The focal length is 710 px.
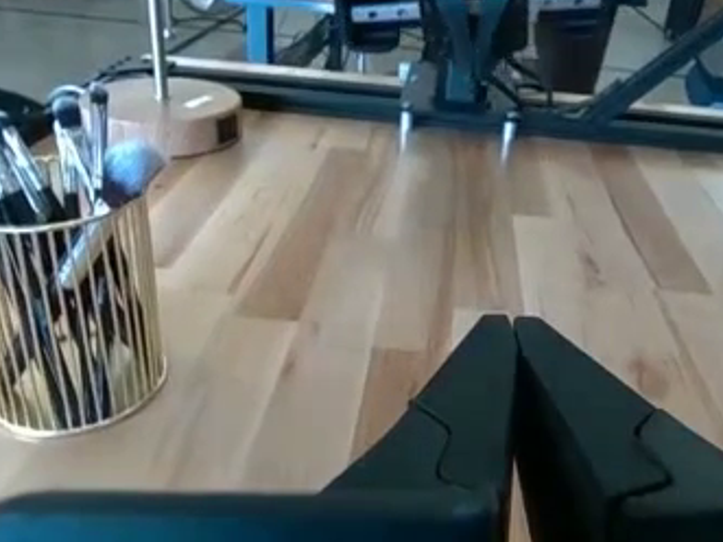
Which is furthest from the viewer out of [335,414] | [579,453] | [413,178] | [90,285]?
[413,178]

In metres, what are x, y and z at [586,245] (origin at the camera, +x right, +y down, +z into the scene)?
(0.167, -0.018, 0.508)

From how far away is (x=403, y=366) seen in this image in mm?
381

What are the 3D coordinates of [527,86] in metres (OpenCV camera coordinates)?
(0.188, -0.208, 0.773)

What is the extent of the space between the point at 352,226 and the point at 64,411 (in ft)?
0.808

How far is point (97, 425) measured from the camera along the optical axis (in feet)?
1.114

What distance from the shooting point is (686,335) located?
16.14 inches

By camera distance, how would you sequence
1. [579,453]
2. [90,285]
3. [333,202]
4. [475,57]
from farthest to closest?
[333,202]
[475,57]
[90,285]
[579,453]

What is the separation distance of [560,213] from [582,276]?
0.337 ft

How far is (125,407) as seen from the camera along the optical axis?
349mm

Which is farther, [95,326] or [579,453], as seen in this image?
[95,326]

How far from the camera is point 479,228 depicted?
0.528 m

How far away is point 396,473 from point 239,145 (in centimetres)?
62.2

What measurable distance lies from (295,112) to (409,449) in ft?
2.339

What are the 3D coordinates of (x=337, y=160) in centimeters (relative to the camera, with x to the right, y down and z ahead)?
(-2.0, -9.9, 63.8)

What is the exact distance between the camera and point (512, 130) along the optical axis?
2.326 feet

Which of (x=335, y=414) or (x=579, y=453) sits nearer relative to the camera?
(x=579, y=453)

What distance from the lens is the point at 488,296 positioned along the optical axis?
1.461 feet

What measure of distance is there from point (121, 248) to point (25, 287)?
0.040 metres

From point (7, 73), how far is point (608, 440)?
3885mm

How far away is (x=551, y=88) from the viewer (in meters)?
0.773

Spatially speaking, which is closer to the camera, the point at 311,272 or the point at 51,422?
the point at 51,422

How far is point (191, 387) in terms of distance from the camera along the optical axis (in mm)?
363
